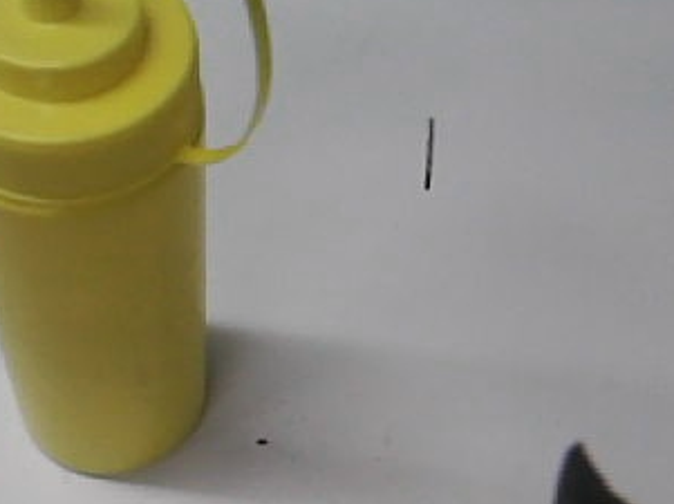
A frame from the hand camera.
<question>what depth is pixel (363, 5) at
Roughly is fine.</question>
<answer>49 cm</answer>
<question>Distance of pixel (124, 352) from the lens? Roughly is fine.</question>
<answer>29 cm</answer>
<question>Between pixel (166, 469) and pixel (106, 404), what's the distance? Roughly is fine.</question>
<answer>5 cm</answer>
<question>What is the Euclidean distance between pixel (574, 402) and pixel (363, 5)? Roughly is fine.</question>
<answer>20 cm</answer>
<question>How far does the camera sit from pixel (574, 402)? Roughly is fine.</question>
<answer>38 cm</answer>
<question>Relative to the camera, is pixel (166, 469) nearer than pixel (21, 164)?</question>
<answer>no</answer>
